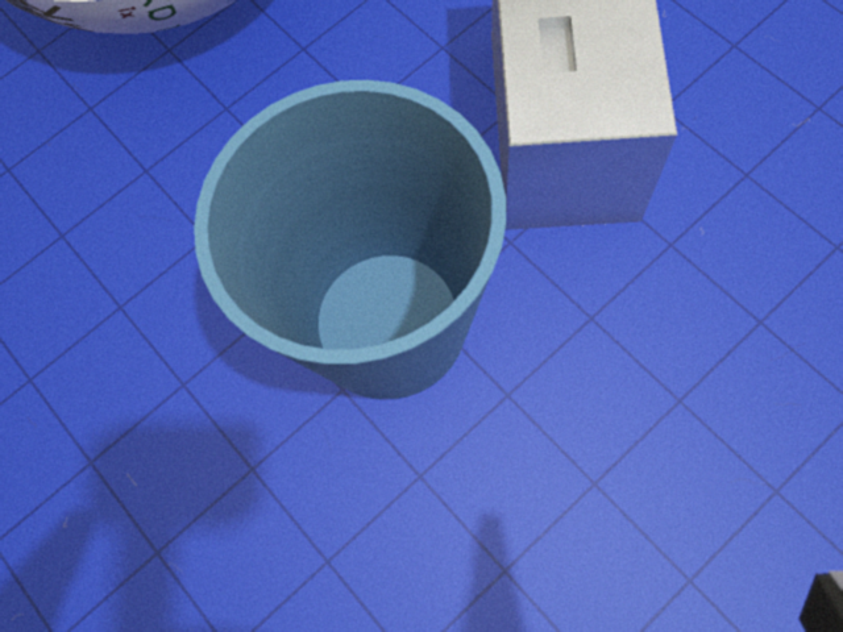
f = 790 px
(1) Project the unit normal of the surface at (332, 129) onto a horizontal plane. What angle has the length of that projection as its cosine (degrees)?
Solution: 8
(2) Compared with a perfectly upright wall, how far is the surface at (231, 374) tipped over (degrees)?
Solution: 90
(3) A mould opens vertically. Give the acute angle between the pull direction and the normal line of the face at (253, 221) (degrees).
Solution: 82
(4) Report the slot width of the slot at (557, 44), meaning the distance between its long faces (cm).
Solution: 0.9
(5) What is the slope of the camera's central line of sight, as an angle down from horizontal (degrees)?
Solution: 70
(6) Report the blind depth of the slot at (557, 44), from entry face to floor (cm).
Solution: 0.5
